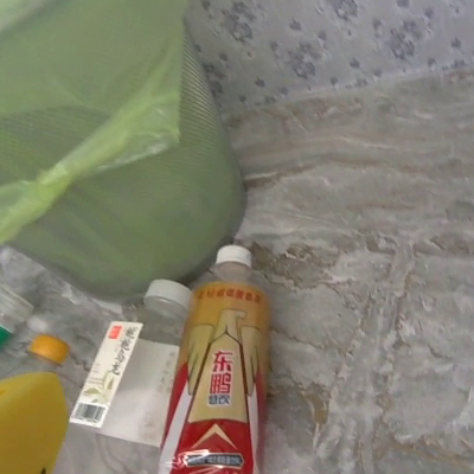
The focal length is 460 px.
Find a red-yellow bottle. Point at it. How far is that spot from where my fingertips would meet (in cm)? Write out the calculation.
Where the fingertips would meet: at (290, 391), depth ~ 9.3 cm
Red-yellow bottle: at (216, 414), depth ~ 29.8 cm
Ahead = object depth - fingertip depth = 29.8 - 9.3 = 20.5 cm
Right of the fingertips ~ -4.5 cm
Down from the fingertips ~ 9.2 cm
Straight-line distance = sqrt(ahead**2 + right**2 + down**2) = sqrt(20.5**2 + (-4.5)**2 + 9.2**2) = 22.9 cm
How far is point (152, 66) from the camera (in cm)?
28.1
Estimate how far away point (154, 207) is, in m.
0.348
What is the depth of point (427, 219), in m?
0.421
